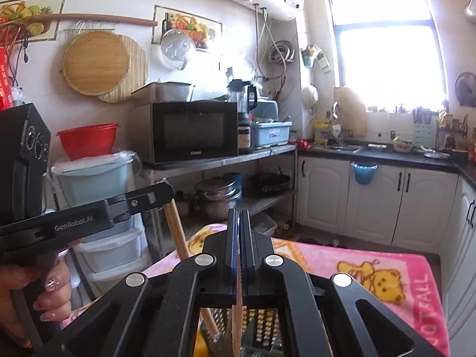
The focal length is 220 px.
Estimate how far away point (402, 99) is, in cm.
151.6
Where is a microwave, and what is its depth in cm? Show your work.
Pixel: (164, 132)
Edges: (181, 102), (184, 160)
Apparent size = √((184 − 181)² + (160 − 102)²) = 58 px
Physical size ≈ 25.1 cm
Distance = focal length × physical size / apparent size = 220 × 25.1 / 58 = 95.2 cm
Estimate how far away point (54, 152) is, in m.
0.80
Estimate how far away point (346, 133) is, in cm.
184.7
